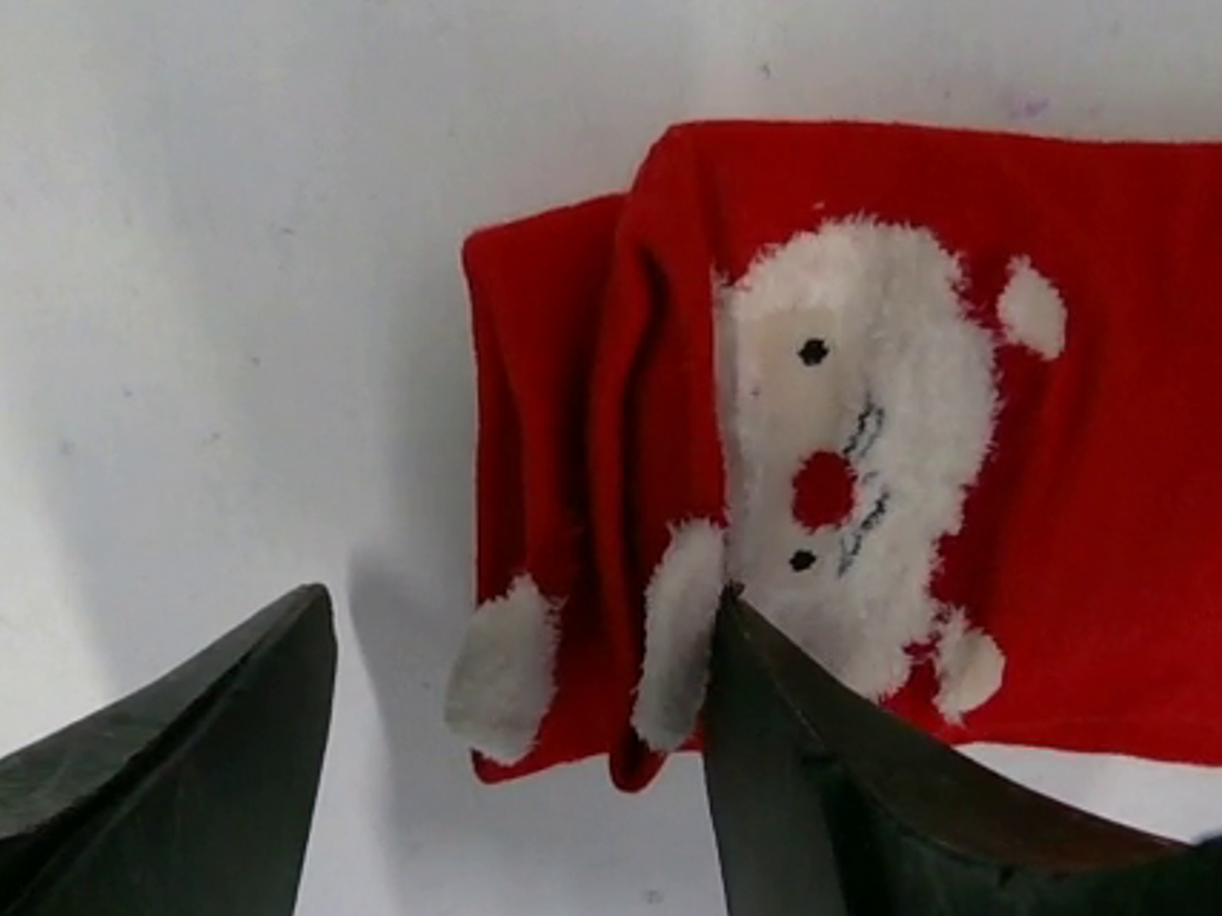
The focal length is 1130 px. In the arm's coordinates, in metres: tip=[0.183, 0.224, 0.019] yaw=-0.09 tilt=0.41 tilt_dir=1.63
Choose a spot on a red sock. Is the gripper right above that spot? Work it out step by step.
Red sock: pixel (1103, 453)
Going straight down, the gripper lands at: (509, 614)
Offset right in the picture ≈ 0.072 m
Offset up in the picture ≈ 0.026 m
Picture right, in the arm's axes = (cos(yaw), sin(yaw)) = (cos(-0.09), sin(-0.09)) = (0.996, -0.090)
Picture up, in the arm's axes = (-sin(yaw), cos(yaw)) = (0.090, 0.996)
Move = offset right × picture right + offset up × picture up = 0.072 × (0.996, -0.090) + 0.026 × (0.090, 0.996) = (0.074, 0.019) m
Target = tip + move = (0.183, 0.224) + (0.074, 0.019) = (0.257, 0.243) m
Length of the move = √(0.074² + 0.019²) = 0.076 m
Lined up (within 0.02 m)? 0.076 ≥ 0.02, so no
